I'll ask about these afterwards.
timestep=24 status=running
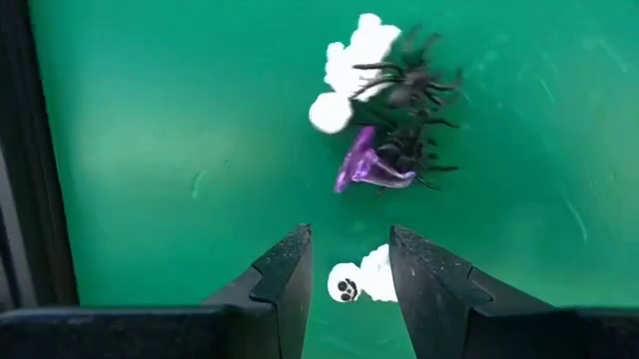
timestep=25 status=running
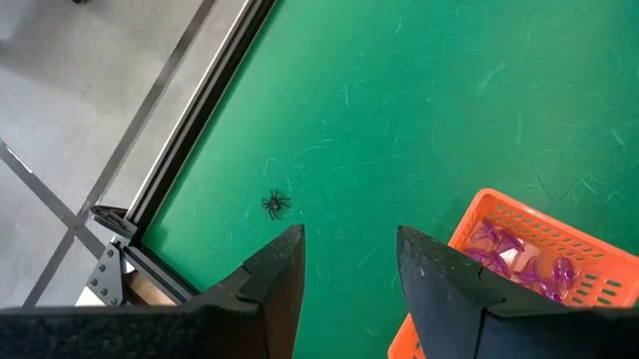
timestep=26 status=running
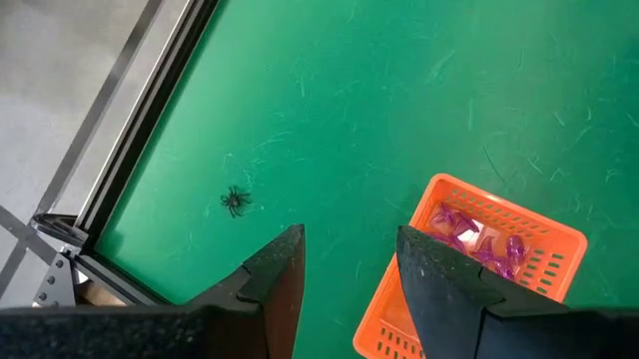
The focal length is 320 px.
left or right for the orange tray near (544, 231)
Right.

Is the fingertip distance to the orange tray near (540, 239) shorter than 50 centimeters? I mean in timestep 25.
Yep.

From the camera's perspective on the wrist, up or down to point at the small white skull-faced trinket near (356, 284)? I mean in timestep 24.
Down.

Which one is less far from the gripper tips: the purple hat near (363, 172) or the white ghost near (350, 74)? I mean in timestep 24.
The purple hat.

